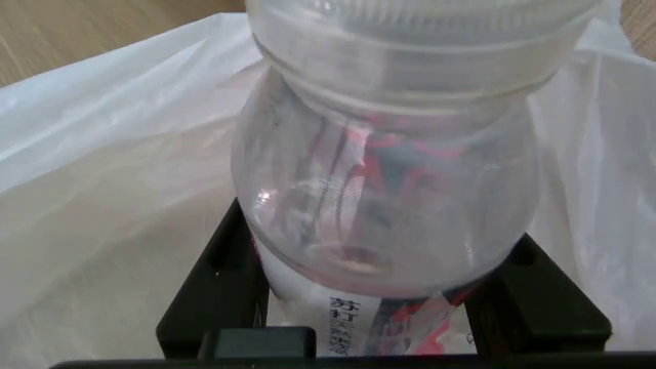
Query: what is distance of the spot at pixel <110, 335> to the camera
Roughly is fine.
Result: 19cm
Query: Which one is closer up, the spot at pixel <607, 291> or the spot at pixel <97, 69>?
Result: the spot at pixel <607, 291>
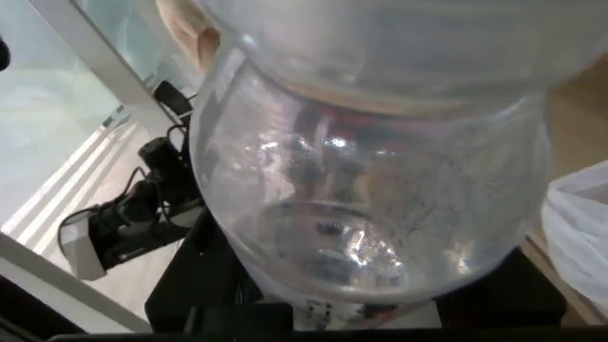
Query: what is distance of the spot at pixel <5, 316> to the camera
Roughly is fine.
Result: 22cm
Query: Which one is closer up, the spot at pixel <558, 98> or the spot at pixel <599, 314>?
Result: the spot at pixel <599, 314>
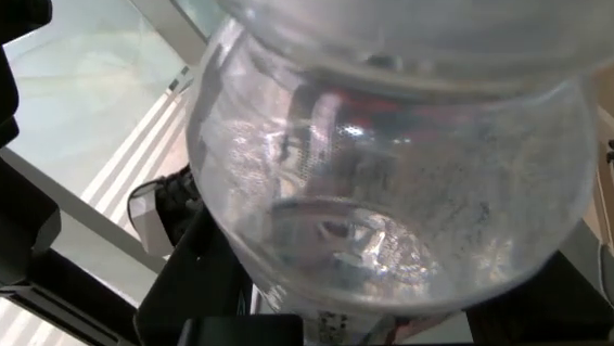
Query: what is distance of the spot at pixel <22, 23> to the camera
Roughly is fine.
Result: 15cm
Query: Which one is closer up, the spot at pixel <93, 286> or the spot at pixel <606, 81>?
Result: the spot at pixel <93, 286>
